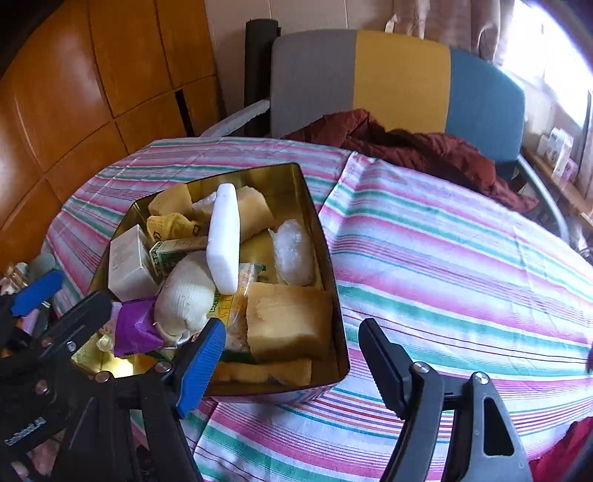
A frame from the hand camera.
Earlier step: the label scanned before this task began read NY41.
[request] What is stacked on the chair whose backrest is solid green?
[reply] The chair's backrest isn't solid green; it has grey, yellow and blue sections.
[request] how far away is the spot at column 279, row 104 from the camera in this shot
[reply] 84.5cm.
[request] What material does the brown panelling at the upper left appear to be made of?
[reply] Wood
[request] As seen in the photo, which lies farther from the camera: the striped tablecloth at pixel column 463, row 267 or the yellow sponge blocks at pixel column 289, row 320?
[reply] The striped tablecloth.
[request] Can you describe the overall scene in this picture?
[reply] A robotic gripper is near a table where an open box holds assorted items, with a chair and a wooden panel behind it.
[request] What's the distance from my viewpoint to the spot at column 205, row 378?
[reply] 8.3cm.
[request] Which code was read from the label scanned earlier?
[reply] The code NY41
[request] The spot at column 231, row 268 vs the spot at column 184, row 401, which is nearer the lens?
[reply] The spot at column 184, row 401.
